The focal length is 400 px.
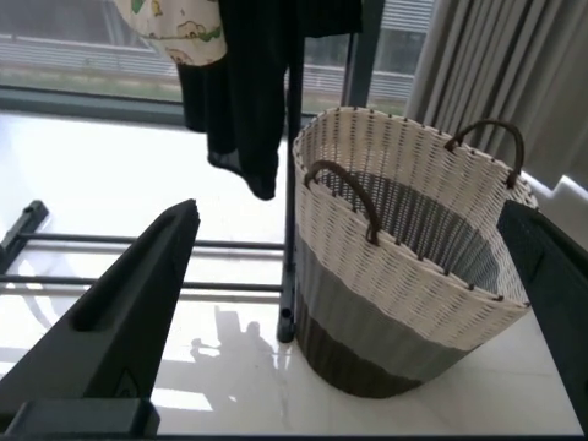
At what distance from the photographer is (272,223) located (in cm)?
111.7

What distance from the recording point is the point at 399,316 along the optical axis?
1.848 feet

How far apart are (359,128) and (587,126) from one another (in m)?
0.92

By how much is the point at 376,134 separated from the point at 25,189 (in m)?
0.98

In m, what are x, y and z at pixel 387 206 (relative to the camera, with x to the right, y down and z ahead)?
(0.206, -0.031, 0.852)

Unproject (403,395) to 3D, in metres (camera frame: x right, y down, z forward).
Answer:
(0.231, 0.366, 0.810)

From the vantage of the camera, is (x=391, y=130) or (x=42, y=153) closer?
(x=391, y=130)

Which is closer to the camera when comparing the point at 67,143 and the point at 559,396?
the point at 559,396

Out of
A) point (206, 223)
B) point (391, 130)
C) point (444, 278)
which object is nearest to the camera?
point (444, 278)

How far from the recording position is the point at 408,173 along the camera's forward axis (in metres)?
0.81

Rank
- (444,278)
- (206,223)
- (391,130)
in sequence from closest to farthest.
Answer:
(444,278)
(391,130)
(206,223)

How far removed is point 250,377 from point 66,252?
57.3 cm

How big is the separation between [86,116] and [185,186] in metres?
0.57

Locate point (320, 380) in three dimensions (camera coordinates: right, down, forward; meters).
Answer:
(0.057, 0.336, 0.825)

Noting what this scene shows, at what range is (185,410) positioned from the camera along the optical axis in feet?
2.53

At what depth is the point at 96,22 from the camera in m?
1.33

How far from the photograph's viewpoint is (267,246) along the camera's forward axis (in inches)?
42.04

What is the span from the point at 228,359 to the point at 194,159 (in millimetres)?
685

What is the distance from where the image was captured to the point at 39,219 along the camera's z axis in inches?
42.44

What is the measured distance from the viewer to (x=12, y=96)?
1.45 metres

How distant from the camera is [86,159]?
125.0cm

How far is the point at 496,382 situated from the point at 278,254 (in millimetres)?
608

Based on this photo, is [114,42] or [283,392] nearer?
[283,392]
